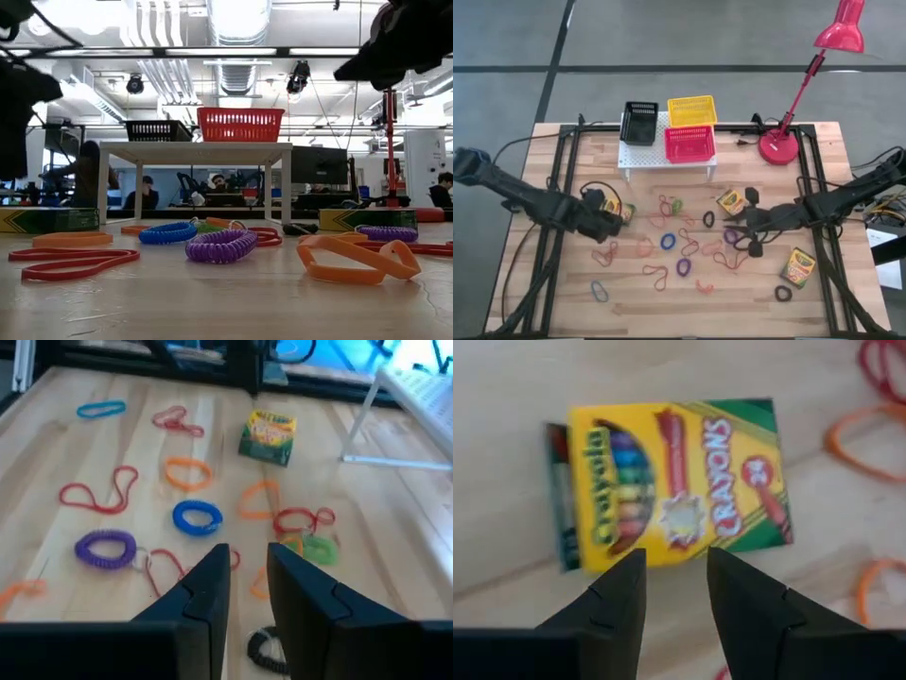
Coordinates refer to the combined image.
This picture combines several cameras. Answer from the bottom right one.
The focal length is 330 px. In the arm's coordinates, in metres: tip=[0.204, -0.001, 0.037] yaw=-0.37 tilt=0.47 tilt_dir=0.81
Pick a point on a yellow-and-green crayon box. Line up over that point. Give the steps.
Yellow-and-green crayon box: pixel (667, 484)
Where the gripper would land: (660, 553)
Gap right in the picture ~ 0.003 m
Gap up in the picture ~ 0.030 m
Picture right, in the arm's axes = (cos(yaw), sin(yaw)) = (cos(-0.37), sin(-0.37)) = (0.932, -0.362)
Picture up, in the arm's axes = (-sin(yaw), cos(yaw)) = (0.362, 0.932)
Move = gap right * picture right + gap up * picture up = 0.003 * (0.932, -0.362) + 0.030 * (0.362, 0.932) = (0.014, 0.027) m
Goal = tip + move = (0.204, -0.001) + (0.014, 0.027) = (0.218, 0.026) m
Distance to move = sqrt(0.014**2 + 0.027**2) = 0.030 m
Already lined up (within 0.02 m)? 0.030 >= 0.02, so no
